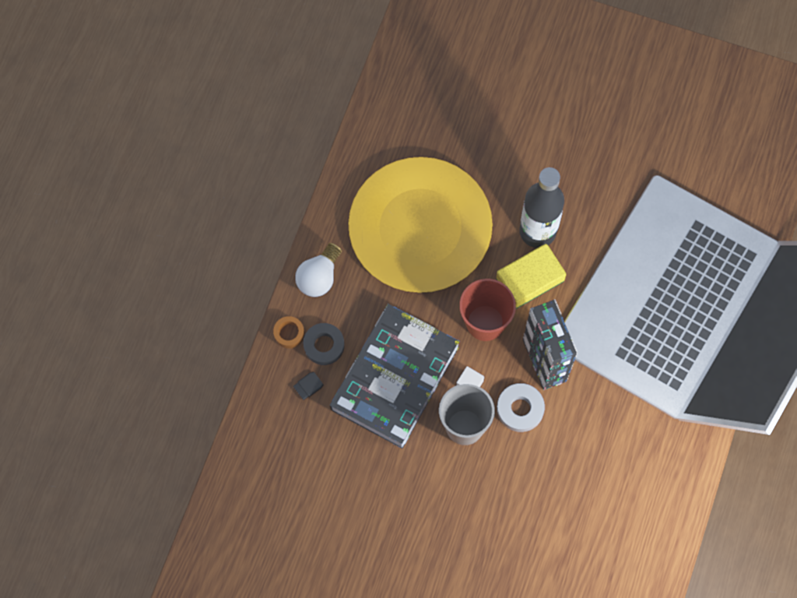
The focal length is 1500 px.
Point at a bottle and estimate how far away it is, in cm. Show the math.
Location: (542, 209)
Endpoints: (523, 203), (561, 211)
Span in the image = √((561 - 523)² + (211 - 203)²) = 39 px
True span ≈ 5.8 cm
Distance = focal length × true span / span in the image = 1500 × 5.8 / 39 = 223.1 cm
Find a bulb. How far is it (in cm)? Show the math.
Location: (317, 272)
Endpoints: (301, 290), (341, 250)
Span in the image = √((341 - 301)² + (290 - 250)²) = 57 px
True span ≈ 9.3 cm
Distance = focal length × true span / span in the image = 1500 × 9.3 / 57 = 244.7 cm
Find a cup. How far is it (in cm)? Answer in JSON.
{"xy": [487, 308], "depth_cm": 237.0}
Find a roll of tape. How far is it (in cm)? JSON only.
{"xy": [283, 323], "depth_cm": 235.8}
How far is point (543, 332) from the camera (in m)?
2.179
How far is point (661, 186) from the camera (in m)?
2.418
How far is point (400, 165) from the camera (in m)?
2.430
